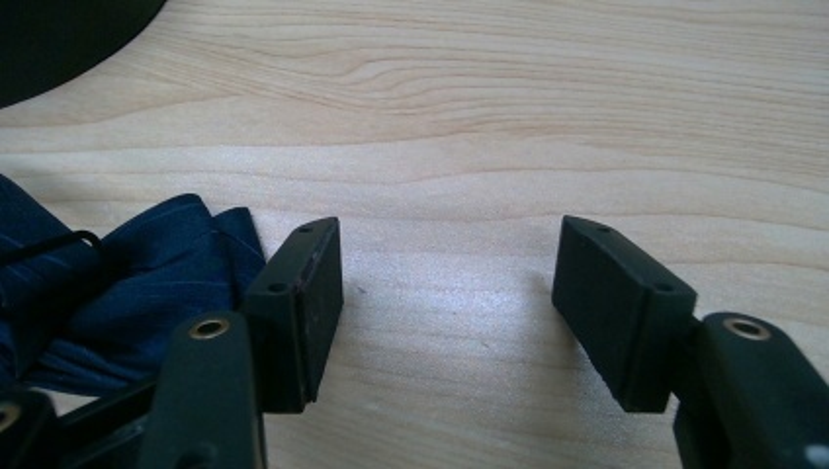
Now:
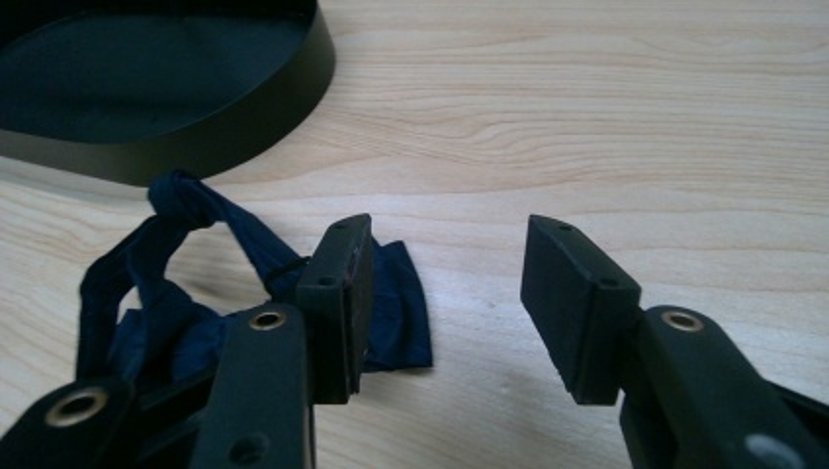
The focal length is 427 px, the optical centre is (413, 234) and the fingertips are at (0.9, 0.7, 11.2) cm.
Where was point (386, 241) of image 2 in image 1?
[224, 208]
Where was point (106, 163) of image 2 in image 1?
out of view
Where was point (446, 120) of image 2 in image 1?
[317, 53]
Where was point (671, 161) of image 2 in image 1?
[579, 111]
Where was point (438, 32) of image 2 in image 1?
out of view
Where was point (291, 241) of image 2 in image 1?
[89, 208]
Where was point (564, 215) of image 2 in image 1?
[458, 174]
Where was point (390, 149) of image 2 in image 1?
[241, 87]
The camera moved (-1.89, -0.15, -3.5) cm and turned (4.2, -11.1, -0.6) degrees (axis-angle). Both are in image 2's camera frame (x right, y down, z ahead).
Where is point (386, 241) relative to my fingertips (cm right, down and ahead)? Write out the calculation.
Same point in image 1: (224, 208)
Lens distortion: small
Without the rotation = (224, 208) rotated by (-4.2, 11.1, 0.6) degrees = (317, 239)
Parallax in x = 317 - 386 = -69 px
Pixels from centre = 317 - 413 = -96 px
Depth = (focal length · move right - pixels from centre · move ahead) / parallax = (427 · (-1.89) - (-96) · (-3.5)) / (-69) = (-807.03 - 336) / (-69) = -1143.03 / (-69) = 16.6 cm
Right of the camera = (x - centre x) · depth / focal length = (386 - 413) · 16.6 / 427 = -1.0 cm
Down from the camera = (y - centre y) · depth / focal length = (241 - 234) · 16.6 / 427 = 0.3 cm
From the fingertips = (right, down, depth) - fingertips = (-1.0, 0.3, 16.6) - (0.9, 0.7, 11.2) = (-1.9, -0.4, 5.4) cm
Between the fingers? no
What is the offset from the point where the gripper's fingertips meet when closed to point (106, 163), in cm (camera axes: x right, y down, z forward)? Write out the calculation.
Same point in image 1: out of view, so can't triangulate
Depth by eye ≈ 19.6 cm
Right of the camera ≈ -14.3 cm
Down from the camera ≈ -3.3 cm
From the fingertips = (right, down, depth) - fingertips = (-14.3, -3.3, 19.6) - (0.9, 0.7, 11.2) = (-15.2, -4.0, 8.4) cm
Between the fingers? no
